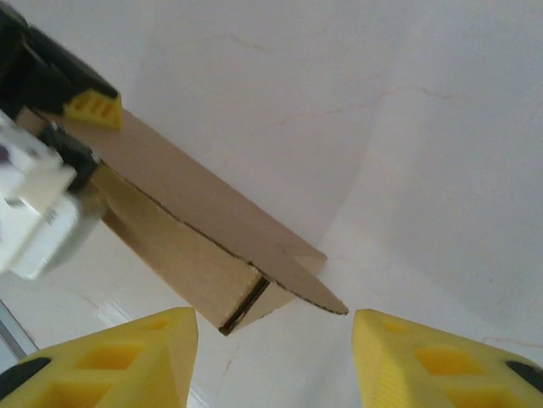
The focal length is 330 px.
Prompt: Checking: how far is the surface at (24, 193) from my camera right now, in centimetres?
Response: 11.8 cm

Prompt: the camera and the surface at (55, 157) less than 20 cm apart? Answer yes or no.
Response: yes

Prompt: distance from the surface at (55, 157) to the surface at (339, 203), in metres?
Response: 0.266 m

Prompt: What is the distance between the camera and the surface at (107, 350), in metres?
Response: 0.071 m

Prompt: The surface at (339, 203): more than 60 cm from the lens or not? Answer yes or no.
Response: no

